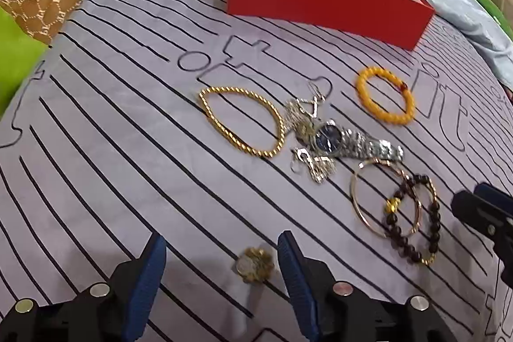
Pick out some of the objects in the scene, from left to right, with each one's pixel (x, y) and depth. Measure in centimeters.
1. gold beaded bracelet: [230, 136]; 16.7 cm
2. yellow beaded bracelet: [361, 86]; 19.6 cm
3. dark beaded bracelet: [399, 242]; 13.9 cm

